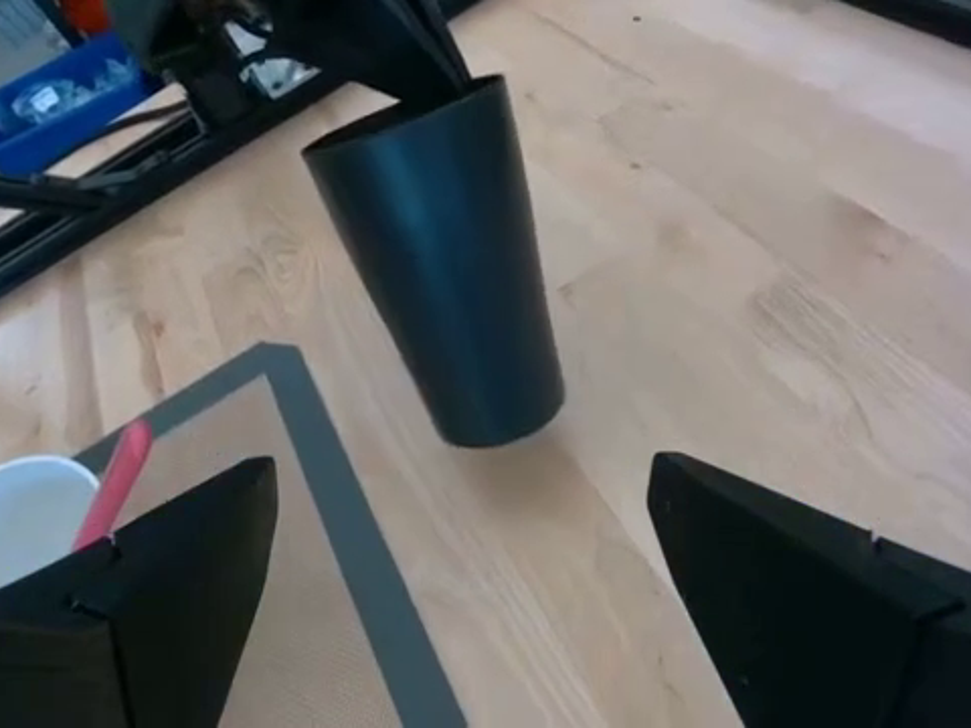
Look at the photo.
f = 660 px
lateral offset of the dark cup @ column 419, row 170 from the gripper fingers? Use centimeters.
Left by 0.3 centimeters
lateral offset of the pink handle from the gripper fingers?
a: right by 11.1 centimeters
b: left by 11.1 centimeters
b
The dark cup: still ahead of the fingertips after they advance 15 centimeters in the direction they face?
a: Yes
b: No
b
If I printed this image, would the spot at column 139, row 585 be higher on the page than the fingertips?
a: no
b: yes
a
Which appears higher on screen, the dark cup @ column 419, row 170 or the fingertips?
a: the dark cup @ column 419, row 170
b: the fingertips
a
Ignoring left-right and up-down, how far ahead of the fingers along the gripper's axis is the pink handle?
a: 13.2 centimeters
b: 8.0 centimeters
a
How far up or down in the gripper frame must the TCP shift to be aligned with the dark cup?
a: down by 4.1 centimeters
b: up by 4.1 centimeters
b
